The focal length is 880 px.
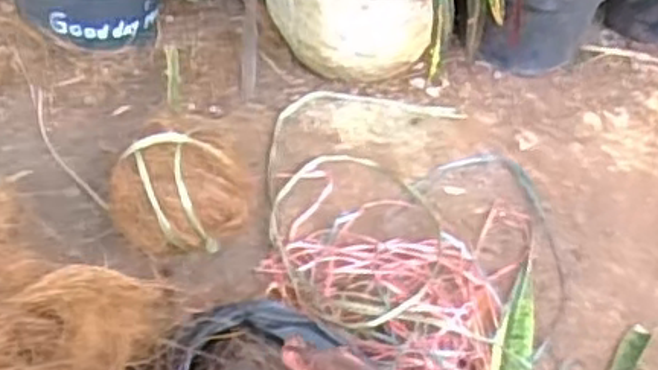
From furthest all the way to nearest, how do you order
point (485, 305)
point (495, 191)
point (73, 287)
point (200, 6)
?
point (200, 6) > point (495, 191) > point (485, 305) > point (73, 287)

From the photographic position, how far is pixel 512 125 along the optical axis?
93.7cm

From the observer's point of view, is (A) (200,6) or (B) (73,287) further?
(A) (200,6)

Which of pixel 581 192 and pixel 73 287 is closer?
pixel 73 287

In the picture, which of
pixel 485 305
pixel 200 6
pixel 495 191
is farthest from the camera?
pixel 200 6

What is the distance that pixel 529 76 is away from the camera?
98.9 cm

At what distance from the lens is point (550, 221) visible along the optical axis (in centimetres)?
84.8

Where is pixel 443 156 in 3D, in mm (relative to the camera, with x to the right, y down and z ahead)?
(117, -29, 899)

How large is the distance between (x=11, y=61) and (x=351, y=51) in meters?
0.349

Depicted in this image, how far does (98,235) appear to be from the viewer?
0.758 meters

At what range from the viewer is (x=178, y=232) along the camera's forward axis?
72.1 centimetres

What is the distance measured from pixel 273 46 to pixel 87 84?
201 millimetres

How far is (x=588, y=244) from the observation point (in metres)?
0.844

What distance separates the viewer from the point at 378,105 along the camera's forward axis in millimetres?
928

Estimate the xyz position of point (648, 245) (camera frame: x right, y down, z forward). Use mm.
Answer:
(307, 59, 849)

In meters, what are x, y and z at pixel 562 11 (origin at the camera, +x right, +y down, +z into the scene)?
(0.238, -0.177, 0.902)

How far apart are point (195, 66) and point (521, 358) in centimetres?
47.0

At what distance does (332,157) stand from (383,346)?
0.236 meters

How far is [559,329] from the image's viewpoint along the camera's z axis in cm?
76.5

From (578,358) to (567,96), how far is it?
344 mm

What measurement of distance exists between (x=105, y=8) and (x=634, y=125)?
0.578 metres

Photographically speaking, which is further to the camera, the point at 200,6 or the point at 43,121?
the point at 200,6

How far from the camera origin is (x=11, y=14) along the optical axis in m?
0.937
